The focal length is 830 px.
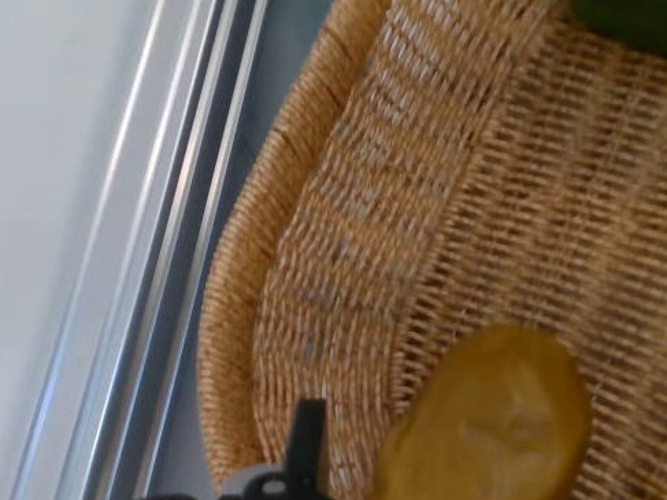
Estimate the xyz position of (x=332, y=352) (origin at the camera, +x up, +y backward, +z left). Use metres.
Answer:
(-0.040, -0.323, 0.001)

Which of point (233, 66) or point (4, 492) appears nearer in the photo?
point (4, 492)

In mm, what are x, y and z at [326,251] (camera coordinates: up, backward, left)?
(-1, -324, 3)

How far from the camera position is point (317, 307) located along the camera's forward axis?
0.322 m

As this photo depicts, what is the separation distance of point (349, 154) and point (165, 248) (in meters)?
0.174

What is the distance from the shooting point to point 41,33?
0.503 meters

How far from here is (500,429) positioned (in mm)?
252

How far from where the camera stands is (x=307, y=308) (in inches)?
12.58

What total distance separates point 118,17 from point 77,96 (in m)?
0.063

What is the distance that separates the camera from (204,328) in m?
0.288

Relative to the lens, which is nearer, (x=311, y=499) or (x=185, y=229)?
(x=311, y=499)

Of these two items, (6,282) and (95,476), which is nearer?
(95,476)

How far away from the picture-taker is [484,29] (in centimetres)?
34.7

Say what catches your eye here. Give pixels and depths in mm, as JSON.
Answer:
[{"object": "yellow-brown potato", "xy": [497, 423], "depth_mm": 254}]

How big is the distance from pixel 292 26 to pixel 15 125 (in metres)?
0.173

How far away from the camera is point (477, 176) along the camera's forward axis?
13.25 inches

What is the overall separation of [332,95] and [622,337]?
0.138 m

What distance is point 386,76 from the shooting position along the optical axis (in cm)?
33.2
